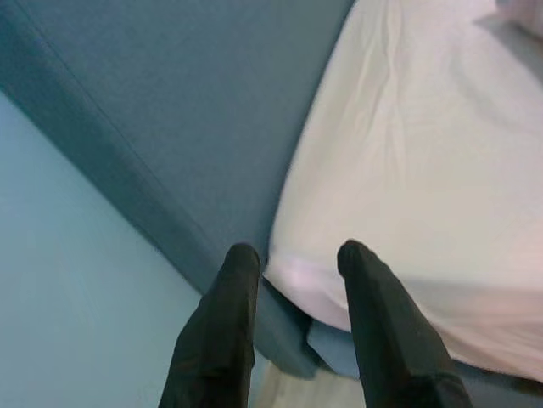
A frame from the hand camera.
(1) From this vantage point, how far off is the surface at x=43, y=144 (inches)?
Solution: The camera sees the surface at x=43, y=144 at a depth of 13.0 in.
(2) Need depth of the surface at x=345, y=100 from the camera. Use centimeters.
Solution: The depth of the surface at x=345, y=100 is 59.1 cm.
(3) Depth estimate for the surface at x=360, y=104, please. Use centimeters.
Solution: The surface at x=360, y=104 has a depth from the camera of 58.4 cm.
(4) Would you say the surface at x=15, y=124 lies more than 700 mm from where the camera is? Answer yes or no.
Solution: no
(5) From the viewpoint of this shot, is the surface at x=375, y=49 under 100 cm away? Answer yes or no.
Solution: yes
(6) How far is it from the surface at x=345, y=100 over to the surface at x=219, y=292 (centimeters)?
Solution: The vector from the surface at x=345, y=100 to the surface at x=219, y=292 has a length of 56.6 cm.
